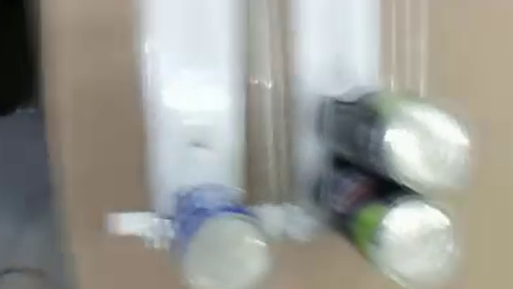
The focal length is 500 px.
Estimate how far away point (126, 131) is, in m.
0.378
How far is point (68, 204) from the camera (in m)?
0.380
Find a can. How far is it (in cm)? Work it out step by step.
Pixel: (221, 242)
Opposite edges: (180, 259), (263, 228)
Apparent size = √((263 − 180)² + (259 − 228)²) = 89 px
True size ≈ 4.8 cm
Distance from the camera = focal length × true size ÷ apparent size = 500 × 4.8 ÷ 89 = 27.0 cm
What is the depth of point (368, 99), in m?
0.315
